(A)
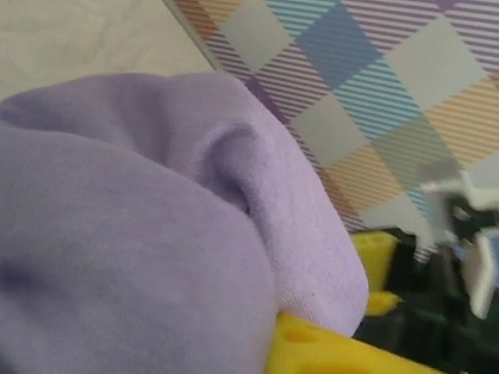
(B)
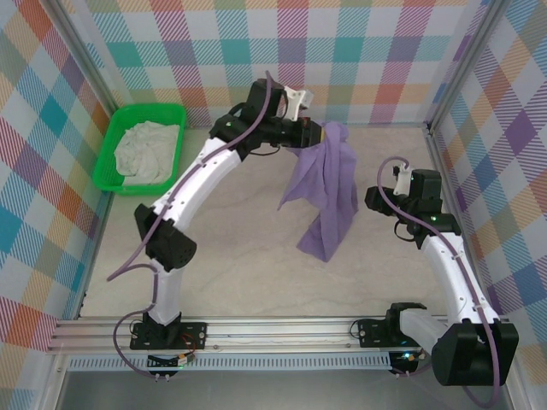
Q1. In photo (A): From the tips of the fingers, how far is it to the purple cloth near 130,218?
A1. about 0.040 m

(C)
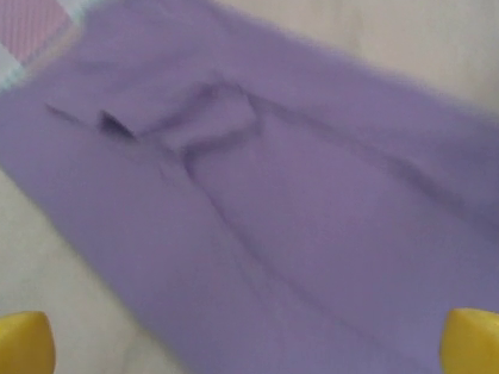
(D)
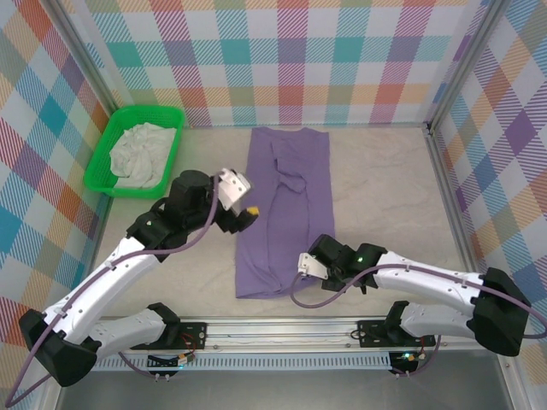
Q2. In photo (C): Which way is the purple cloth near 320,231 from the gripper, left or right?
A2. right

